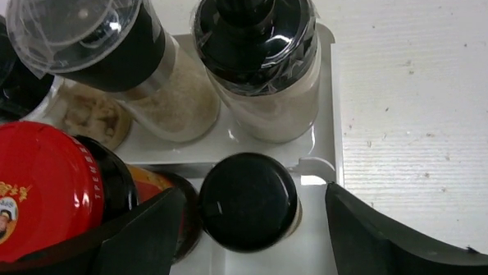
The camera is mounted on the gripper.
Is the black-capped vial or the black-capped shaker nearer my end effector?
The black-capped vial.
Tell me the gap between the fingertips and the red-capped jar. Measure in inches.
3.2in.
